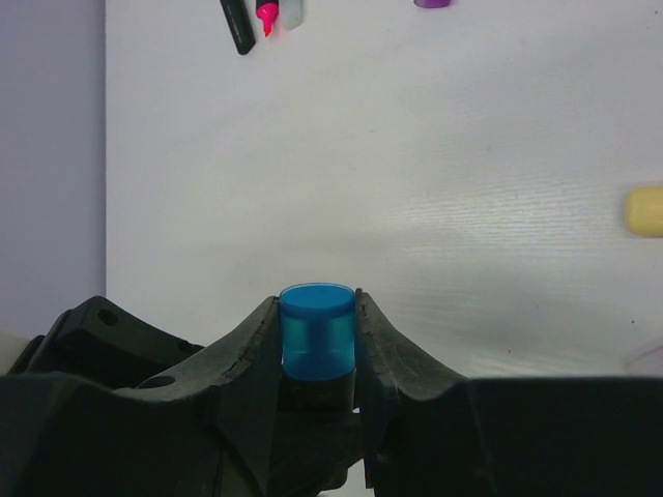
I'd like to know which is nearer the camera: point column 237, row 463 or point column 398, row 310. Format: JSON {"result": "point column 237, row 463"}
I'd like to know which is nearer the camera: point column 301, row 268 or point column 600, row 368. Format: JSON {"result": "point column 600, row 368"}
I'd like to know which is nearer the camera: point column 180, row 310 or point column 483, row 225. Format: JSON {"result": "point column 483, row 225"}
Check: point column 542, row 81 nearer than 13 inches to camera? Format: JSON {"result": true}
